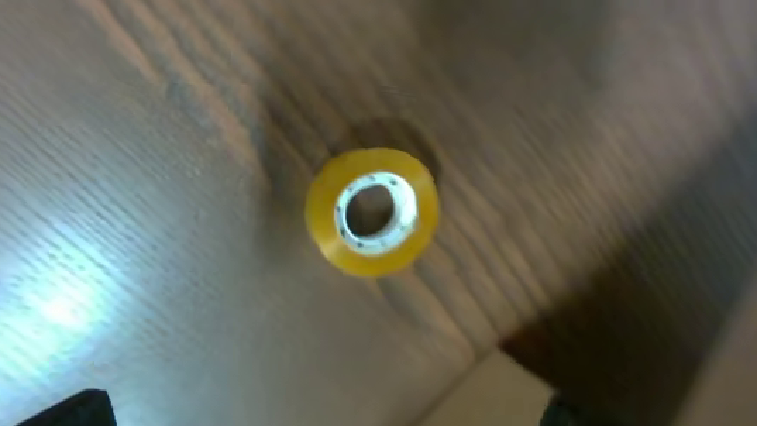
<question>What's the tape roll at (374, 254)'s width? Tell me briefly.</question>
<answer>In reality, the tape roll at (374, 254) is 5.7 centimeters wide.</answer>
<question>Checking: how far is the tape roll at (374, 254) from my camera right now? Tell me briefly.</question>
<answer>The tape roll at (374, 254) has a depth from the camera of 19.5 centimeters.</answer>
